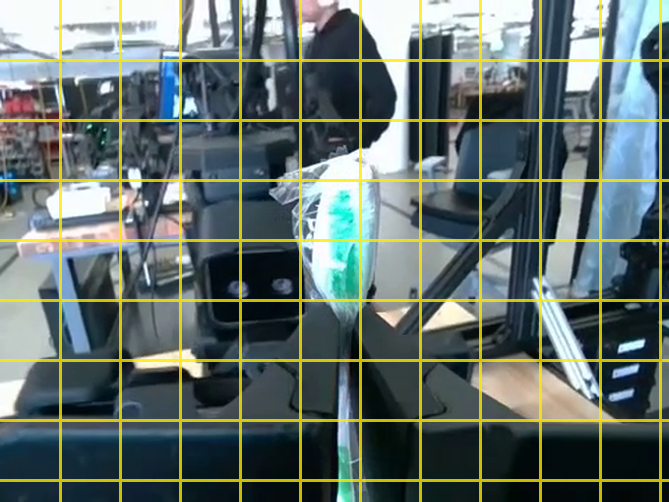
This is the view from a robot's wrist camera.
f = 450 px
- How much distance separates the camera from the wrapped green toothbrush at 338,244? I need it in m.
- 0.10 meters
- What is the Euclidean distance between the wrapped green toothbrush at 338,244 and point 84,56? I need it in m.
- 5.46 meters
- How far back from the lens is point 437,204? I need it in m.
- 2.45 meters
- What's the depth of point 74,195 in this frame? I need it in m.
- 1.53 meters
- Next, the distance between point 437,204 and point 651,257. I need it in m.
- 1.78 meters
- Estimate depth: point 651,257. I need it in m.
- 0.69 meters
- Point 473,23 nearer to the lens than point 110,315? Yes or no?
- no
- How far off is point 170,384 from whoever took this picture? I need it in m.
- 0.18 meters
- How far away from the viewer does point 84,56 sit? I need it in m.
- 4.47 meters
